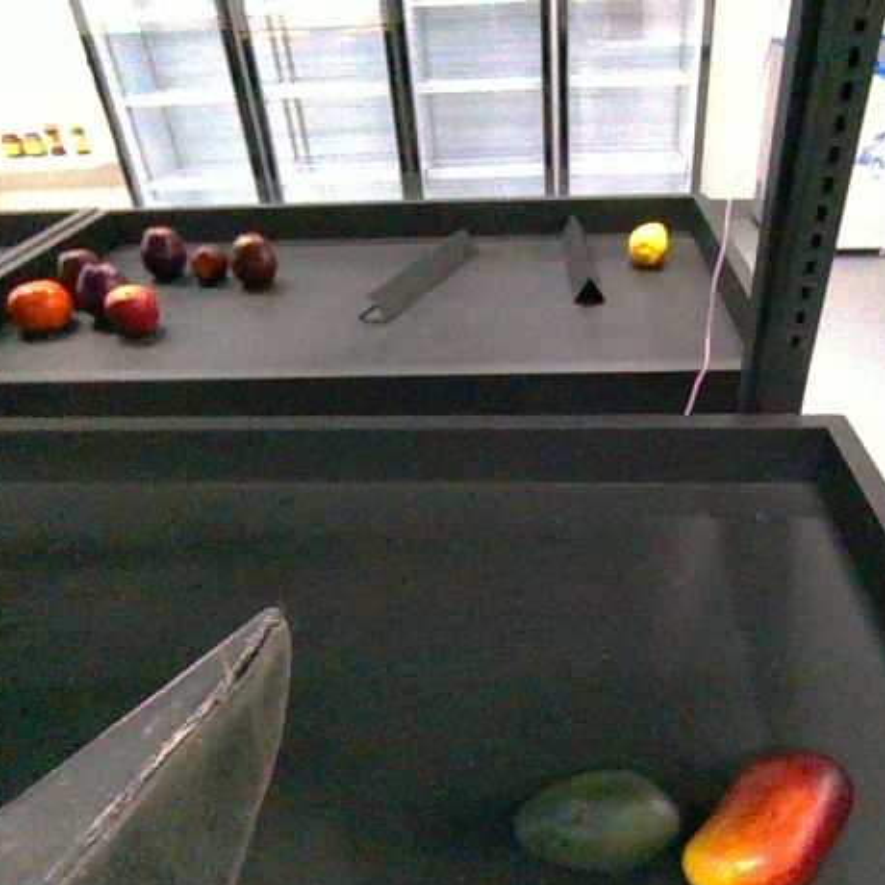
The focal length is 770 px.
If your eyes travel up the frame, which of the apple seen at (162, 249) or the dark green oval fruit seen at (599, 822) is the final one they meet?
The apple
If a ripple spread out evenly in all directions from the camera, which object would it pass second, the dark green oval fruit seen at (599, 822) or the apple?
The apple
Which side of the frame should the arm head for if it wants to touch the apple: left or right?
Left
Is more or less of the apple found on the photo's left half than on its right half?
More
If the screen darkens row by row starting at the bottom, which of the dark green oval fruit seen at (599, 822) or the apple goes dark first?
The dark green oval fruit
